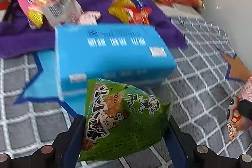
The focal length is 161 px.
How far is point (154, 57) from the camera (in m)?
0.203
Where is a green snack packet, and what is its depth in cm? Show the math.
Pixel: (122, 118)
Edges: (85, 120), (165, 133)
Apparent span = √((165 − 85)² + (133 − 120)²) = 81 px
Actual span ≈ 5.3 cm
Distance = focal length × actual span / apparent span = 161 × 5.3 / 81 = 10.5 cm
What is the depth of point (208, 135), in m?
0.211
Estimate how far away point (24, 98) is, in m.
0.178
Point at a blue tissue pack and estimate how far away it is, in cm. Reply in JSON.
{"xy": [111, 58], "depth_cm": 18.3}
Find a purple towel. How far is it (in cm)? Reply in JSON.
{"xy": [23, 42], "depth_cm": 19.3}
